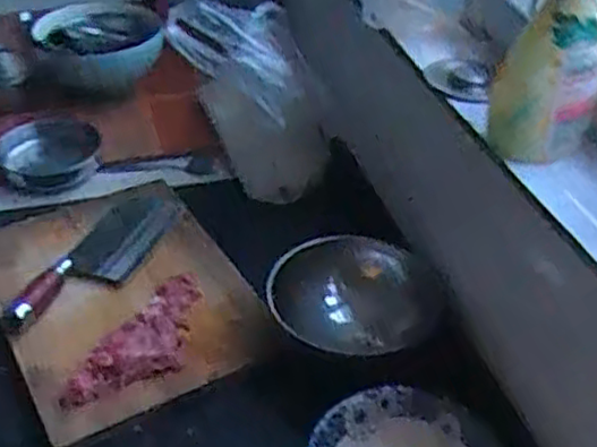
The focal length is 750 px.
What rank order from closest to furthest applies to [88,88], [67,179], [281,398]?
[281,398], [67,179], [88,88]

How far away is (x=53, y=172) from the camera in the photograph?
1024 mm

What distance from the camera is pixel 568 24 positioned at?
0.57 meters

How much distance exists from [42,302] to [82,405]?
155mm

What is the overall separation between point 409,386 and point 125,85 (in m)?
0.70

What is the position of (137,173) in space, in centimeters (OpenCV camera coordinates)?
(-22.4, -6.9, 104.0)

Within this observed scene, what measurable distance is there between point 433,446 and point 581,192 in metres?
0.26

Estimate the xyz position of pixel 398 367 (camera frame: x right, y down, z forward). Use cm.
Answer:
(9.3, 13.4, 70.2)

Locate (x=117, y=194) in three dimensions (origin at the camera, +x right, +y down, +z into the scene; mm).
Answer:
(-241, -39, 993)

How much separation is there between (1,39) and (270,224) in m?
0.55

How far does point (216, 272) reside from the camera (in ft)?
2.77

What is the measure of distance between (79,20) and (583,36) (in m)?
0.89

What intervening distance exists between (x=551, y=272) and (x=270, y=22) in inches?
19.09

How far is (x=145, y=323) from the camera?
793 millimetres

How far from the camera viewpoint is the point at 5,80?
1.18m

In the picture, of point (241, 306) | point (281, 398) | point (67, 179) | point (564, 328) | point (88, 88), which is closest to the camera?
point (564, 328)

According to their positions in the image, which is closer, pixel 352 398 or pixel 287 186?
pixel 352 398

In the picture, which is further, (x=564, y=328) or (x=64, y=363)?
(x=64, y=363)

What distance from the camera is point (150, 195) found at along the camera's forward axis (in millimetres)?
976

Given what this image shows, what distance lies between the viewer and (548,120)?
0.60 m

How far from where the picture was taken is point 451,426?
0.68 m

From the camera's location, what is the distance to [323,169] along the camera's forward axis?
3.430 ft
